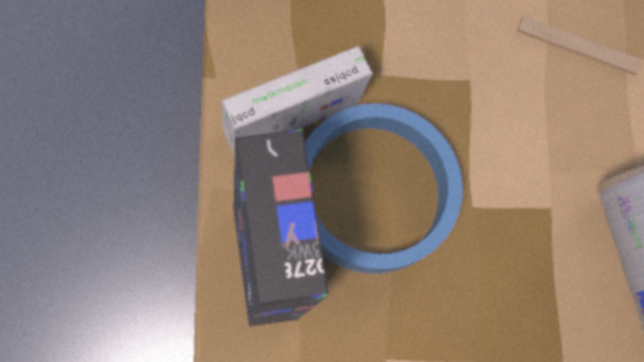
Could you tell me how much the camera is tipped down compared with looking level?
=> 77°
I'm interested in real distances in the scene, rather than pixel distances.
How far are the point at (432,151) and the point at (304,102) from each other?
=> 3.3 inches
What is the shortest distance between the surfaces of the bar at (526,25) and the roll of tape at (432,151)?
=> 3.5 inches
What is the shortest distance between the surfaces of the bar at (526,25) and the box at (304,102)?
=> 4.3 inches
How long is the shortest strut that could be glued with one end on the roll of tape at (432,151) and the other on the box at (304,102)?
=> 0.2 inches
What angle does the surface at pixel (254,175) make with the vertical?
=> 90°
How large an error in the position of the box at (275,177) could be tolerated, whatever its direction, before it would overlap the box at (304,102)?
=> 1.2 inches
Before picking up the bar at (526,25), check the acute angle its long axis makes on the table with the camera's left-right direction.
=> 20°
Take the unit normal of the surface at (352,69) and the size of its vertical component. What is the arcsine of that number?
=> 89°
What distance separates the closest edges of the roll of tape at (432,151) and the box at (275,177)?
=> 0.3 inches
